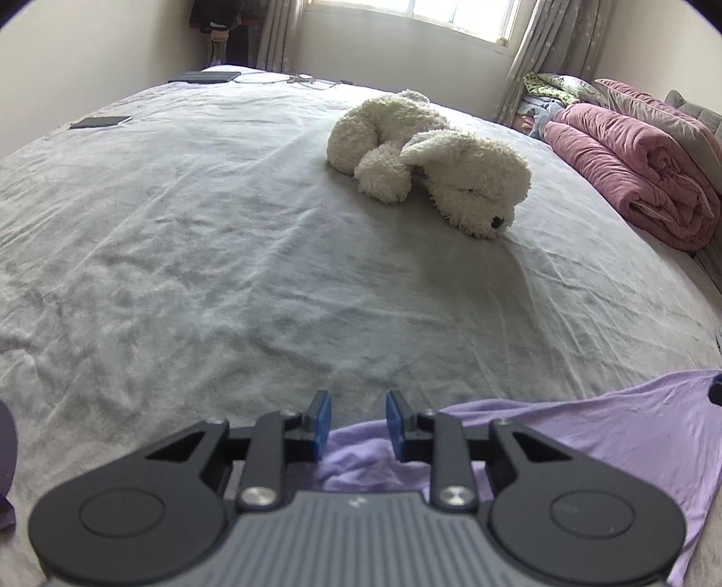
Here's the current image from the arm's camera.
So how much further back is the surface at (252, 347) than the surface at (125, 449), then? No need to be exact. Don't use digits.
Six centimetres
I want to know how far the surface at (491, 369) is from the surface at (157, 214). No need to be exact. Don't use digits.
Thirty-three centimetres
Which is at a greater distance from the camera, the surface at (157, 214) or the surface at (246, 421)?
The surface at (157, 214)
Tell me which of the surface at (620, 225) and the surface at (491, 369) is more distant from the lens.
The surface at (620, 225)
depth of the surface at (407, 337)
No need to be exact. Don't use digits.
Twenty-three centimetres
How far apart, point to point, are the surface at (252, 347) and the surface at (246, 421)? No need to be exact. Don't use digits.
Five centimetres
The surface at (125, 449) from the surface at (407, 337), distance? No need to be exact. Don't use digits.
Nineteen centimetres
